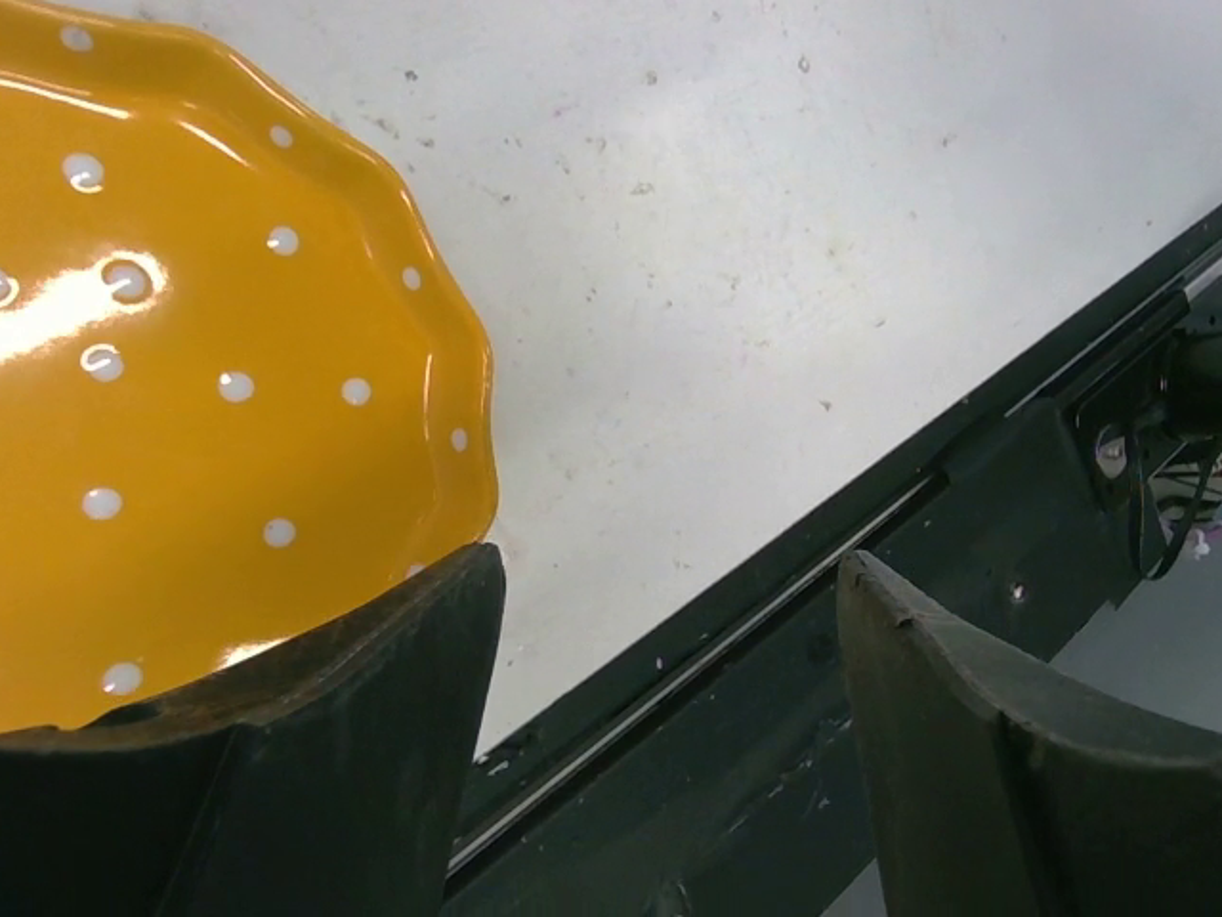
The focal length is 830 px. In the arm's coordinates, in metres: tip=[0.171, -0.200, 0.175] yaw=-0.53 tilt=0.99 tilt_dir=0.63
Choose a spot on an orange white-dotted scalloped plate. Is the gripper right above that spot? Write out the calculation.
Orange white-dotted scalloped plate: pixel (191, 362)
Where the gripper would land: (490, 522)
Error right in the image ≈ -0.076 m
Error up in the image ≈ 0.042 m
Image right, in the arm's axes = (cos(yaw), sin(yaw)) = (cos(-0.53), sin(-0.53)) = (0.863, -0.506)
Image up, in the arm's axes = (-sin(yaw), cos(yaw)) = (0.506, 0.863)
Move = error right · image right + error up · image up = -0.076 · (0.863, -0.506) + 0.042 · (0.506, 0.863) = (-0.044, 0.075) m
Target = tip + move = (0.171, -0.200) + (-0.044, 0.075) = (0.127, -0.125) m
Distance to move = √((-0.044)² + 0.075²) = 0.087 m
Lined up (within 0.02 m)? 0.087 ≥ 0.02, so no
